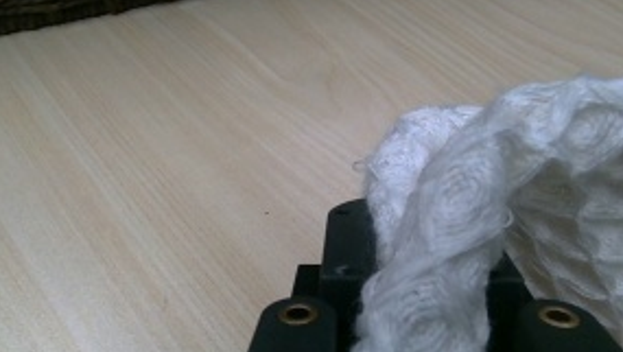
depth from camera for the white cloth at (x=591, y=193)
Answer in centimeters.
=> 8.2 centimeters
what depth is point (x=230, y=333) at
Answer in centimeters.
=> 15.3 centimeters
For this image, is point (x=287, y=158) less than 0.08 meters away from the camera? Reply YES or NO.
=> NO
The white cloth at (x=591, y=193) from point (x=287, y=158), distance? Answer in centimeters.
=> 12.8 centimeters
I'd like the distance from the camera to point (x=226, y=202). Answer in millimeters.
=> 183 millimeters
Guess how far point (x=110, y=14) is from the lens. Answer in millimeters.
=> 252 millimeters
